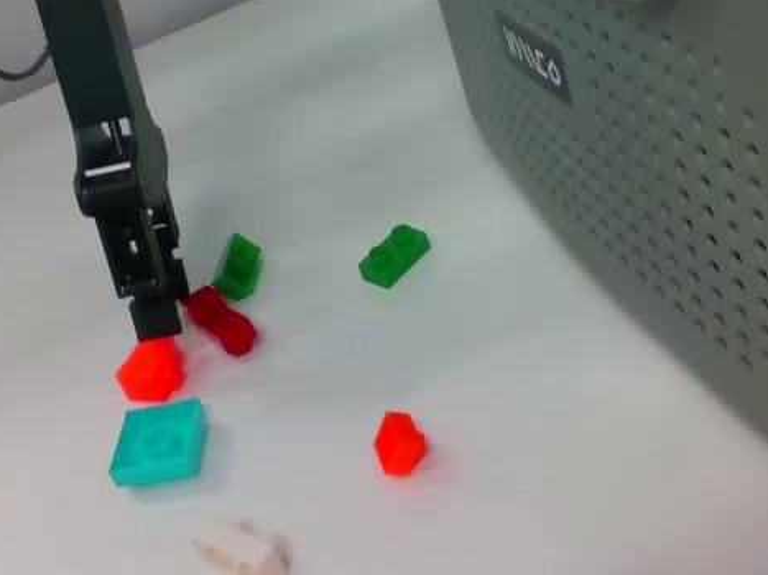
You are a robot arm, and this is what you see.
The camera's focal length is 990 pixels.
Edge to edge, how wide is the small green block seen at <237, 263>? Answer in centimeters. 2.1 cm
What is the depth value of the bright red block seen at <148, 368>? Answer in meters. 0.421 m
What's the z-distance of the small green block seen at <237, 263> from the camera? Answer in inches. 18.6 in
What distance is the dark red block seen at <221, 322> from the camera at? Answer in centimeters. 43.4 cm
